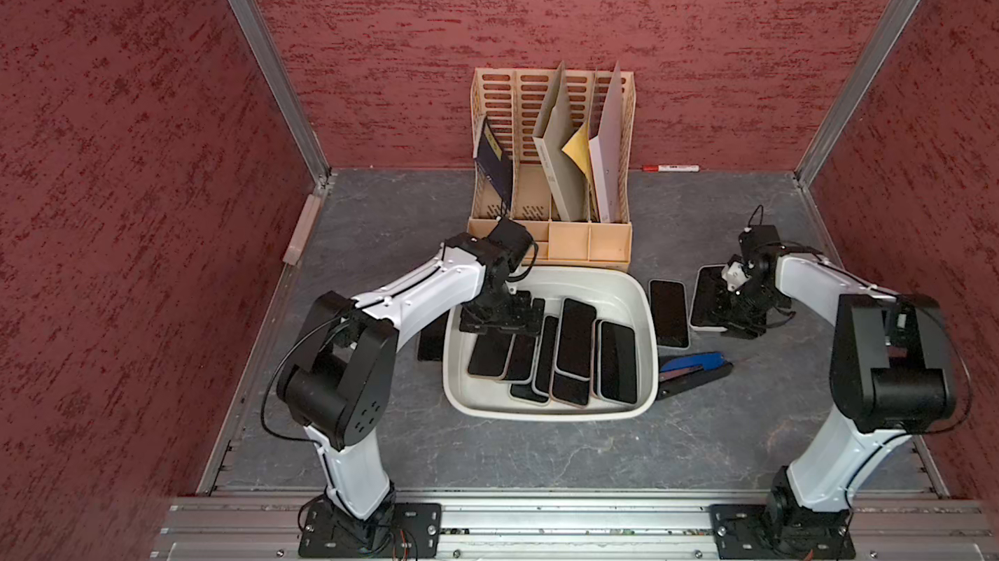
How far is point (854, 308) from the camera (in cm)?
51.7
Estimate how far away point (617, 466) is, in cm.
81.8
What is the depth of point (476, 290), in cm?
65.0
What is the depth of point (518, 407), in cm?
88.5
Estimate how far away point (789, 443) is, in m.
0.846
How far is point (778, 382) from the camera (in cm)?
91.1
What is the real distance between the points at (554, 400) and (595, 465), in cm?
11.9
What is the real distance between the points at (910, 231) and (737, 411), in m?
0.459
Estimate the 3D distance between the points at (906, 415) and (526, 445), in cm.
54.4
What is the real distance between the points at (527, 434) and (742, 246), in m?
0.479
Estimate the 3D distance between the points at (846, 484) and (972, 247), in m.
0.460
